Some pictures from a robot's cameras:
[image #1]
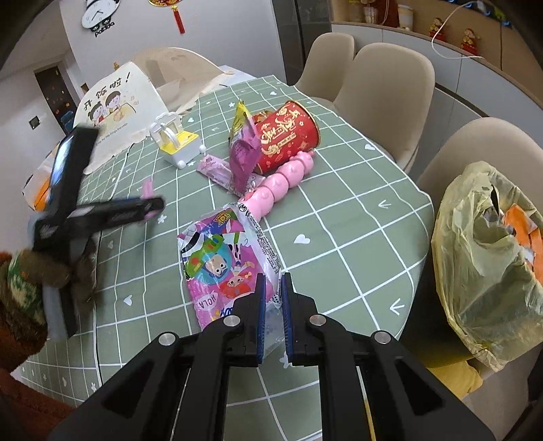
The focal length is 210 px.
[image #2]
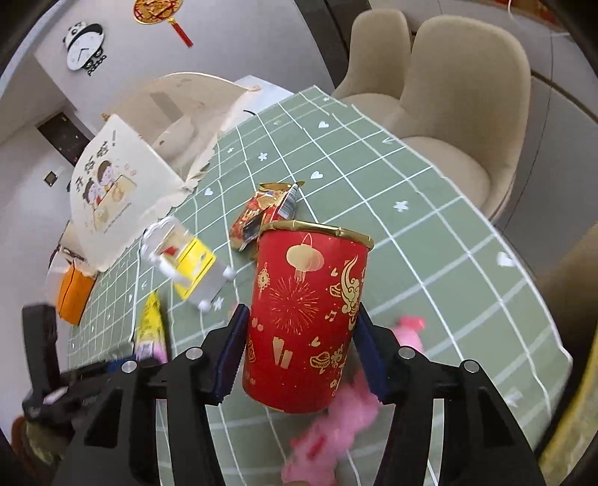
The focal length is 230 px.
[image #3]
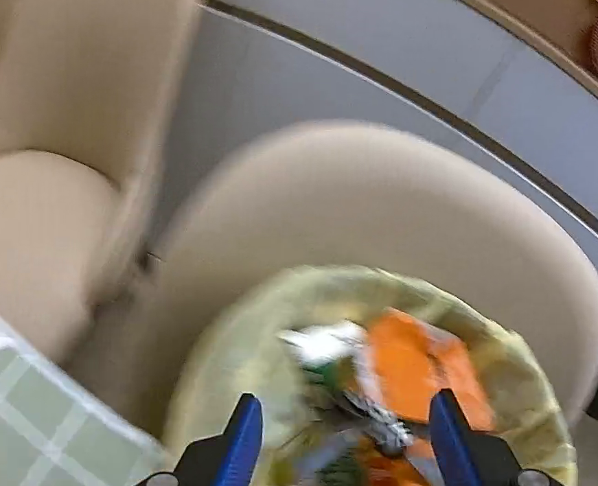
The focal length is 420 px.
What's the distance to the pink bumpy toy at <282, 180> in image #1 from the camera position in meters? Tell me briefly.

The camera is 0.21m from the pink bumpy toy at <282, 180> in image #1.

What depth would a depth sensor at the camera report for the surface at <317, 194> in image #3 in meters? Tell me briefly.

I'd estimate 0.26m.

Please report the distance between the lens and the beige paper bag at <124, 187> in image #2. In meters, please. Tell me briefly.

Approximately 0.35m.

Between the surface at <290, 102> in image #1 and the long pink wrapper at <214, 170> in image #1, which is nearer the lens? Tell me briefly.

The surface at <290, 102> in image #1, I think.

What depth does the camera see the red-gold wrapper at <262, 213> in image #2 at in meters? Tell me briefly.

The depth is 0.22m.

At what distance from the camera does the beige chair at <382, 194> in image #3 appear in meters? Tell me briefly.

0.27m or so.

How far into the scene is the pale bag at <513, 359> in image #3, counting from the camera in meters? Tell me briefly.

Close to 0.27m.

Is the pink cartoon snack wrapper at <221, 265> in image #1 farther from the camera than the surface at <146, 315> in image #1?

No

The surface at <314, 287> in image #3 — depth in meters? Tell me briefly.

Depth: 0.25m.

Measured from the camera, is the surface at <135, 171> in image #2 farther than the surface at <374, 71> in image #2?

No

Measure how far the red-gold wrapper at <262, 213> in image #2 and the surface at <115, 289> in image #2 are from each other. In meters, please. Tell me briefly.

Roughly 0.36m in a straight line.

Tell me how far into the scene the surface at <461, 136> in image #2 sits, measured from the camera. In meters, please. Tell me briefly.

0.54m.

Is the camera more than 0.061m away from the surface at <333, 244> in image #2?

Yes

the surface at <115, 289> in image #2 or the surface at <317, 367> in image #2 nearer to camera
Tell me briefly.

The surface at <317, 367> in image #2 is closer to the camera.

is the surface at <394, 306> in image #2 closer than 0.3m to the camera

Yes

